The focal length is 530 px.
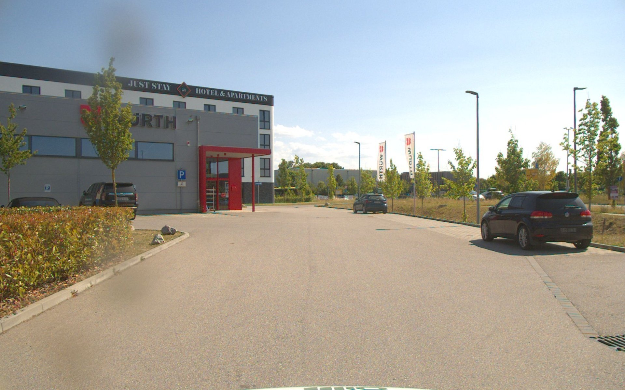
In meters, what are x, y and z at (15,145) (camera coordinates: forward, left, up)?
(26.34, 15.14, 2.20)

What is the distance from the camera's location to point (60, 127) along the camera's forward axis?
31022 millimetres

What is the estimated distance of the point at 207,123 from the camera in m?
36.5

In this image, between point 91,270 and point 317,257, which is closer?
point 91,270

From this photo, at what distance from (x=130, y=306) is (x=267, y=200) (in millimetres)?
66391

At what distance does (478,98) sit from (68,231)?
2054cm

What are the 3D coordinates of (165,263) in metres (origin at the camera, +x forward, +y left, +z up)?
(11.23, 3.26, -1.46)

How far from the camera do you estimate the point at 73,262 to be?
27.3 feet

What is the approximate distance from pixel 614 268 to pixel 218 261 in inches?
316

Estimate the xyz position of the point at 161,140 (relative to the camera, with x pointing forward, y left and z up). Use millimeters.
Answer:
(34490, 10245, 3193)

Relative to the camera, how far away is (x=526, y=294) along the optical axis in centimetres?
784

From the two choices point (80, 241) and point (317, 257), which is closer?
point (80, 241)

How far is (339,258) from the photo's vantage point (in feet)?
39.8

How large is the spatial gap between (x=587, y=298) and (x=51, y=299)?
744 centimetres

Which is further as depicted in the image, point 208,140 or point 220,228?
point 208,140

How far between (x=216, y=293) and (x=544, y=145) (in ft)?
247

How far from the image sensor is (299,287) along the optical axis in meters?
8.42

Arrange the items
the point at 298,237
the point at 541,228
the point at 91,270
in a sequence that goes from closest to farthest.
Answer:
1. the point at 91,270
2. the point at 541,228
3. the point at 298,237

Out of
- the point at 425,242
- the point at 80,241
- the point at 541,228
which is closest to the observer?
the point at 80,241

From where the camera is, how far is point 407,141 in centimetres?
4878

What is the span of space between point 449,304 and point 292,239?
384 inches

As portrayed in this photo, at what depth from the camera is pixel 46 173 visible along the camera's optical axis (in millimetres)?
30539

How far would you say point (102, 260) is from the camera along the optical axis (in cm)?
1000
